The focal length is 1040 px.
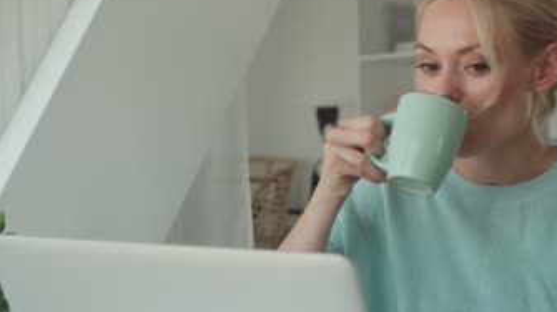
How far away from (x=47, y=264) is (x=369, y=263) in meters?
0.76

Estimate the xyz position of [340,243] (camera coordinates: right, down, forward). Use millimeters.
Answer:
(92, 131, 1548)

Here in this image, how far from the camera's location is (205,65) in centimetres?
183

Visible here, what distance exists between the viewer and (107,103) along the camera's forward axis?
1680 mm

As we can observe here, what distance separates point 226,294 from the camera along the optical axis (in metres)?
0.73

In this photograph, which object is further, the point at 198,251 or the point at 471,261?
the point at 471,261

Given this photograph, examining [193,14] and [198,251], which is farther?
[193,14]

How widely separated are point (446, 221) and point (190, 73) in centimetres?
57

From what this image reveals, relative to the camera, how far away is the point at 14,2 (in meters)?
1.72

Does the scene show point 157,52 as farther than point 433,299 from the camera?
Yes

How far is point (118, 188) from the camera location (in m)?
1.73

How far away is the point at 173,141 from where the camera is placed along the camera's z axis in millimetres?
1808

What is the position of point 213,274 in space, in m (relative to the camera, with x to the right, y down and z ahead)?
(-0.05, 0.08, 0.73)

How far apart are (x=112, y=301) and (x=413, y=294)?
726 mm

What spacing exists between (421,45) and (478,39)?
8cm

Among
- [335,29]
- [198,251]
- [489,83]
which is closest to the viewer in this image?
[198,251]

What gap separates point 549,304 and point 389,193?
291mm

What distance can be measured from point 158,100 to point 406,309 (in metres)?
0.58

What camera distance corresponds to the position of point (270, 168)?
5.09 m

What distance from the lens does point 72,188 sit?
1.64 m

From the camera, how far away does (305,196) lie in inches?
200

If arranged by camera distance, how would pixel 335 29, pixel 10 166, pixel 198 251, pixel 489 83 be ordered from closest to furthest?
pixel 198 251 → pixel 489 83 → pixel 10 166 → pixel 335 29

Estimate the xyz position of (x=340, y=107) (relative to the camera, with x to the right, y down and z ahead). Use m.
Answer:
(0.29, -0.23, 4.94)
